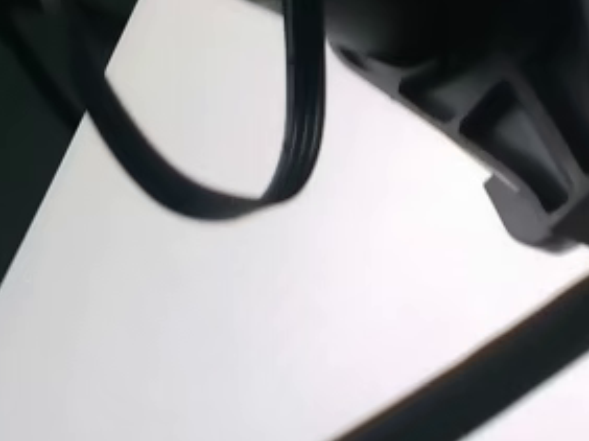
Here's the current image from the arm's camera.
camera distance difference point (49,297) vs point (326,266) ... 186mm
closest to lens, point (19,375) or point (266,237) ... point (266,237)
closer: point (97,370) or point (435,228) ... point (435,228)
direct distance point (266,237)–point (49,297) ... 194mm
